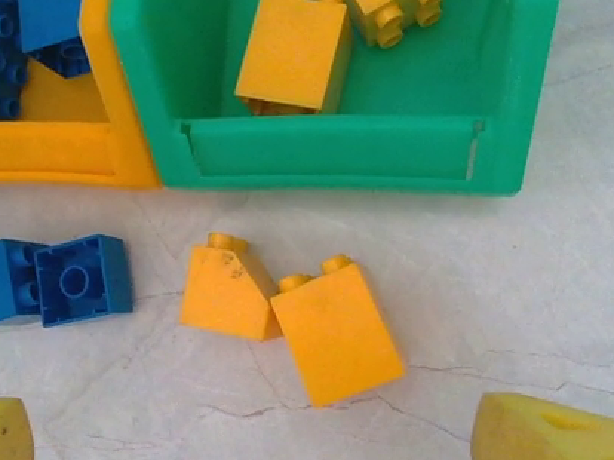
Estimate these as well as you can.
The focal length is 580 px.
What side-to-side motion aligns the claw with the yellow-orange container at pixel <11, 153>? Roughly is fine. Tell me briefly.
For the yellow-orange container at pixel <11, 153>: 9 centimetres left.
How much does the wrist need to advance for the fingertips to be even with the green container at pixel <337, 153>? Roughly is fine. Tell me briefly.
11 centimetres ahead.
How far to the side of the end effector does the green container at pixel <337, 153> lie? Roughly is fine. Tell me briefly.
For the green container at pixel <337, 153>: 3 centimetres right.
